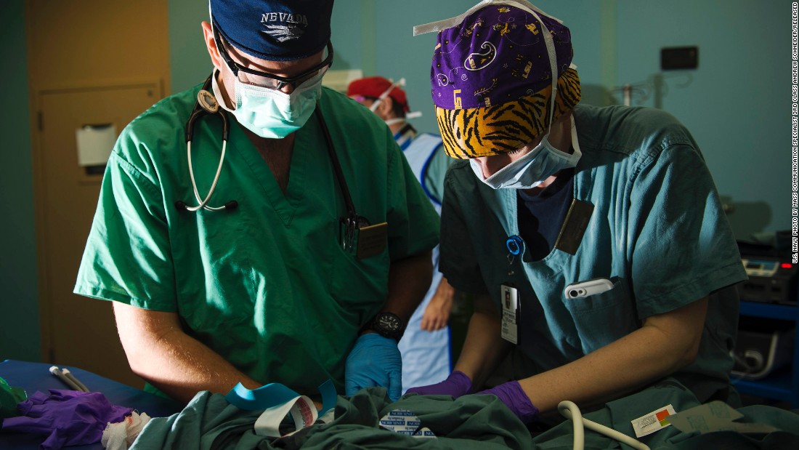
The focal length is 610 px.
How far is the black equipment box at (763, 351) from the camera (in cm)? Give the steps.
Edges: (731, 352), (793, 351)
Physical size ≈ 26.7 cm
Size in the image = √((793 − 731)² + (352 − 351)²) = 62 px
Distance from the camera = focal length × physical size / size in the image = 610 × 26.7 / 62 = 262.7 cm
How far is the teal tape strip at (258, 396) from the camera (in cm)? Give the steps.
Edges: (224, 395), (299, 395)
Physical size ≈ 11.3 cm
Size in the image = 299 − 224 = 75 px
Distance from the camera = focal length × physical size / size in the image = 610 × 11.3 / 75 = 91.9 cm
